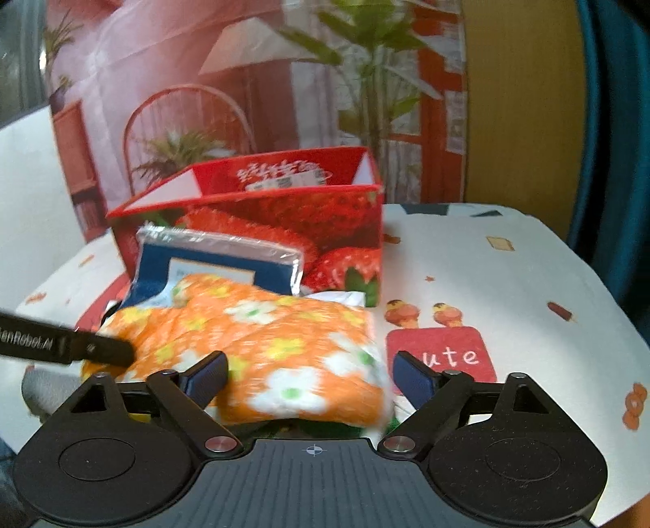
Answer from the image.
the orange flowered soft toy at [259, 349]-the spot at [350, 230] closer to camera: the orange flowered soft toy at [259, 349]
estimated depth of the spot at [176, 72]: 56 centimeters
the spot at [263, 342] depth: 16 centimeters
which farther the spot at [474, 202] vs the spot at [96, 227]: the spot at [96, 227]
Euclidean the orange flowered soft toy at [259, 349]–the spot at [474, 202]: 68 centimeters
